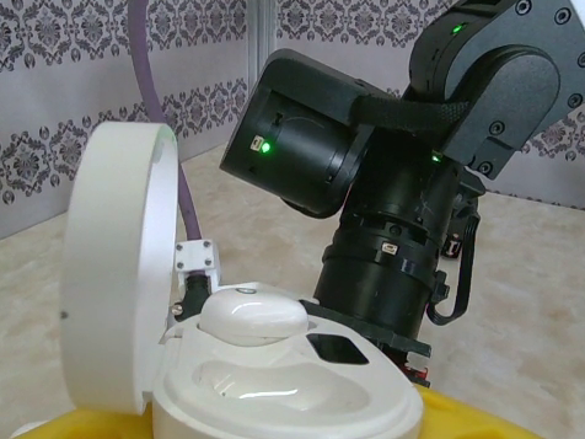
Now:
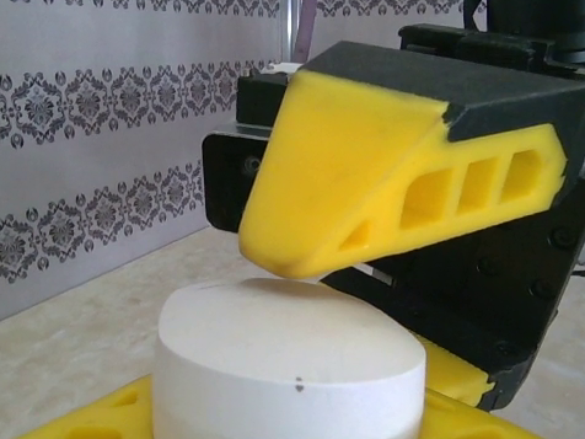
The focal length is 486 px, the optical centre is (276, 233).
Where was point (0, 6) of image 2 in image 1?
out of view
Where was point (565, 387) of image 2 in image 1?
[512, 305]
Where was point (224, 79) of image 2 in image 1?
[189, 12]
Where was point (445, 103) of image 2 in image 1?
moved
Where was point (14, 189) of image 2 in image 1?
out of view
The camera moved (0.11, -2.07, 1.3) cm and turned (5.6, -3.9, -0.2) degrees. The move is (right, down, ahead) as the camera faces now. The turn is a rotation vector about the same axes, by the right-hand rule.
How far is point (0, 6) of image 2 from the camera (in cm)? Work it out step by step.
In image 1: out of view, so can't triangulate
Estimated depth ≈ 43.8 cm
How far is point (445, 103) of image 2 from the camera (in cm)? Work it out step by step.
In image 1: it moved, so can't triangulate
Estimated depth ≈ 7.7 cm
